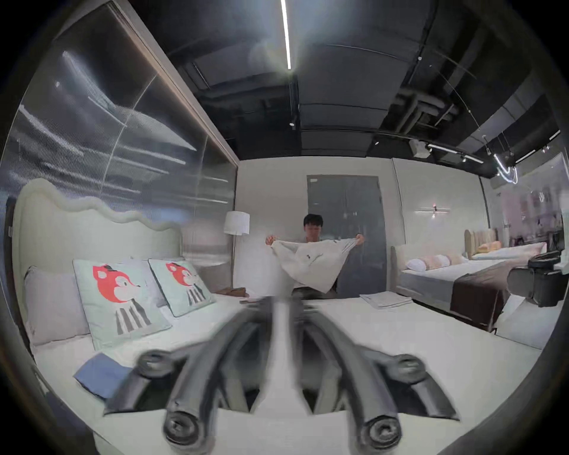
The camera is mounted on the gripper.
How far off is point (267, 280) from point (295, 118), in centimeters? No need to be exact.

around 256 cm

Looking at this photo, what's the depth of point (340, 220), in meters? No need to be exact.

around 2.86 m

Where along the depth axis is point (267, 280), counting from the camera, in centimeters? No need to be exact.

around 274 cm

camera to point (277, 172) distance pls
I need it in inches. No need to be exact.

around 122 in

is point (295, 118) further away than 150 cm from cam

yes

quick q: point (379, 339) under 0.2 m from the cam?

no

